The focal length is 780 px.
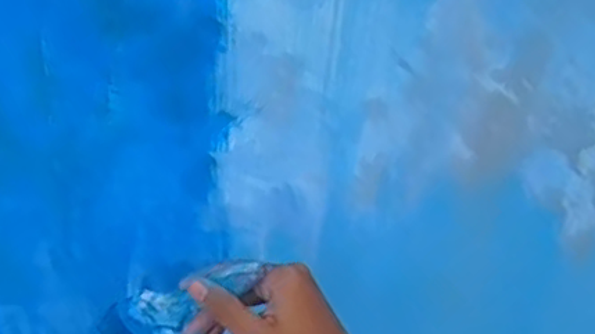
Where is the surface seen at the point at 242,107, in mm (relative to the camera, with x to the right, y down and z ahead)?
(-42, -45, 592)

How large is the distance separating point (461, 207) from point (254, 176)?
0.177m

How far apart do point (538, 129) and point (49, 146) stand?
382 mm

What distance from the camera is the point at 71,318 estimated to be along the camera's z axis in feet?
2.277

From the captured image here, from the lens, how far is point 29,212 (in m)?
0.627

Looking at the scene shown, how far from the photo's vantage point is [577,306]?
0.735m

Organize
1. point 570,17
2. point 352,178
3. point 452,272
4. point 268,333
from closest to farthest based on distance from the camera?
point 268,333
point 570,17
point 352,178
point 452,272

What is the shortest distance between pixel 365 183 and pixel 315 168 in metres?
0.045

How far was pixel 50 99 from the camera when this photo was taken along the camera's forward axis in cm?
57.4

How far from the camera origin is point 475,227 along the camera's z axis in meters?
0.671

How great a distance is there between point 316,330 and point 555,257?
28.0 cm

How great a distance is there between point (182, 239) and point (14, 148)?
6.07 inches

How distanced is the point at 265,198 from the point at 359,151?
87mm

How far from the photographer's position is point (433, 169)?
633 mm

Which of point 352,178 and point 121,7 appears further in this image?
point 352,178

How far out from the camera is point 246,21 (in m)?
0.558

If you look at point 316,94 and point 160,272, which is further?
point 160,272

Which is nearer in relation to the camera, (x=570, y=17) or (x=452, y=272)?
(x=570, y=17)

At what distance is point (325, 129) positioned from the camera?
23.96 inches

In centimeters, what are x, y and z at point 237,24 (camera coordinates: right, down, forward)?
(-4.3, -10.3, 55.8)

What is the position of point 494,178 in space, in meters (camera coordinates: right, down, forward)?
(0.160, 0.009, 0.639)

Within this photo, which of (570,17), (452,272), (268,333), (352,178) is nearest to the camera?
(268,333)

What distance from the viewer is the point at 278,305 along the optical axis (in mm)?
522
